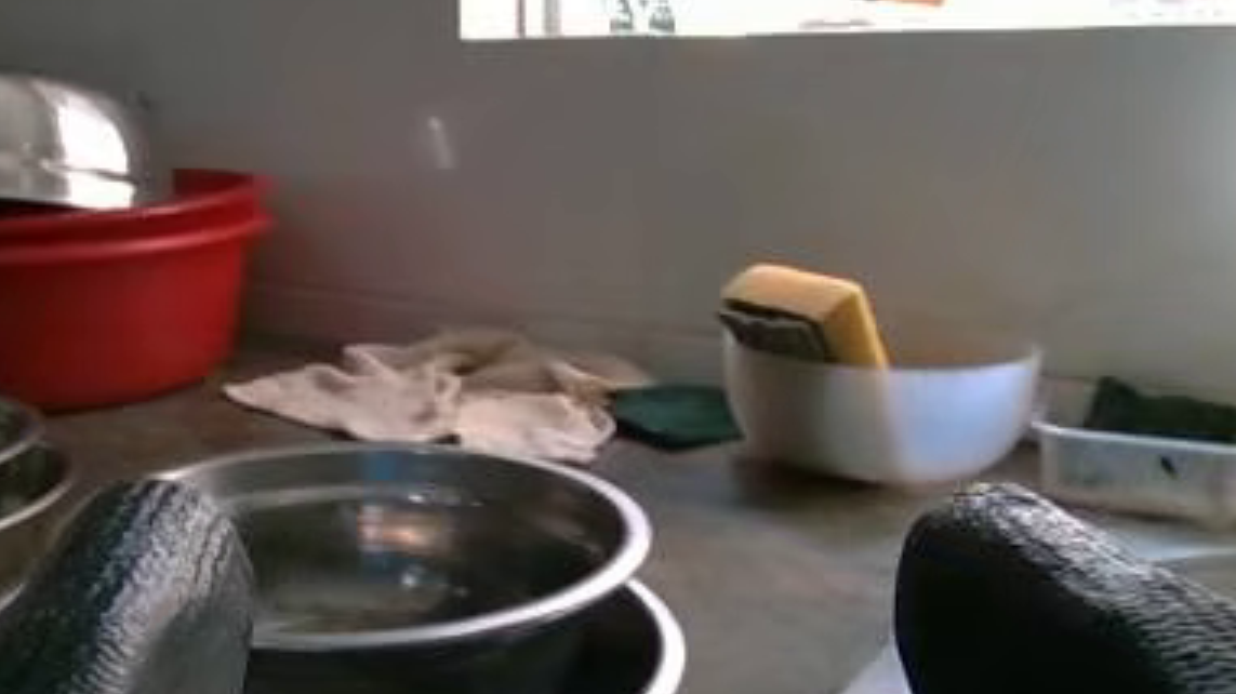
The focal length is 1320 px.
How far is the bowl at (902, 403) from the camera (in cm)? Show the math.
True size ≈ 12.2 cm
Opposite edges: (731, 403), (1030, 403)
Size in the image = 1030 − 731 = 299 px
Distance = focal length × true size ÷ size in the image = 1320 × 12.2 ÷ 299 = 53.9 cm
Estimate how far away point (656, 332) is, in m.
0.732
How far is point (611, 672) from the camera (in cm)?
34.4
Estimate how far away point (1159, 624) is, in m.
0.074
